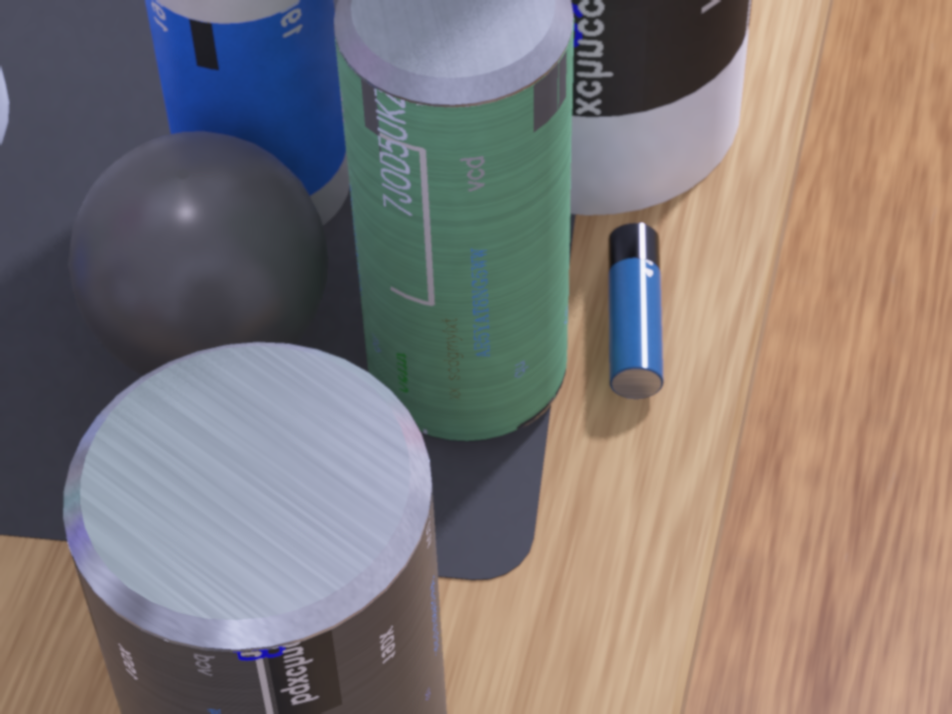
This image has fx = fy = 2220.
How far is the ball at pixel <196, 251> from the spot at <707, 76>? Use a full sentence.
The segment joining the ball at pixel <196, 251> and the spot at <707, 76> has a length of 5.9 inches.
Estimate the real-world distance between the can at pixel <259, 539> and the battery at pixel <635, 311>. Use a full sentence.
In the real scene, the can at pixel <259, 539> and the battery at pixel <635, 311> are separated by 7.2 inches, point to point.
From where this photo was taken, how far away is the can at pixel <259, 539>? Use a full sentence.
The camera sees the can at pixel <259, 539> at a depth of 17.1 inches.
